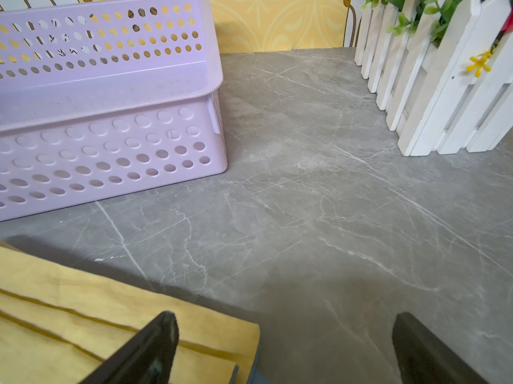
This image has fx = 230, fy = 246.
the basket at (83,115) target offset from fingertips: Left by 12.8 cm, up by 6.3 cm, forward by 9.1 cm
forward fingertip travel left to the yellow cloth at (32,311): 3.3 cm
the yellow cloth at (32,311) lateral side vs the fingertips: Left
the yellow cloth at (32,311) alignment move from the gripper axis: Left by 15.3 cm, down by 3.8 cm
